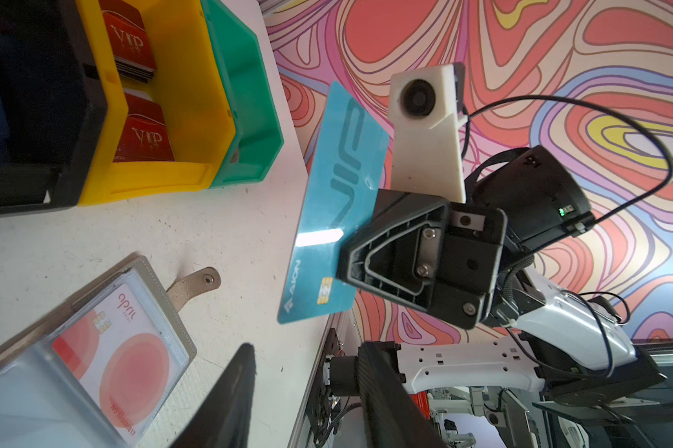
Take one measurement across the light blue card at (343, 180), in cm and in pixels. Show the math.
True size ≈ 8.6 cm
Edges: (314, 316), (360, 106)
Size in pixels = √((360 − 314)² + (316 − 106)²) = 215 px
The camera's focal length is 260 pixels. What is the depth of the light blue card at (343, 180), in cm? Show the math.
Distance from the camera = focal length × true size / size in pixels = 260 × 8.6 / 215 = 10.4 cm
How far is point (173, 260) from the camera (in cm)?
25.2
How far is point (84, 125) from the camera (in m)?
0.137
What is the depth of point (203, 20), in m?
0.246
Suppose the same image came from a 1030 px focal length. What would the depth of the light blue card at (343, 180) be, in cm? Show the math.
Distance from the camera = focal length × true size / size in pixels = 1030 × 8.6 / 215 = 41.2 cm
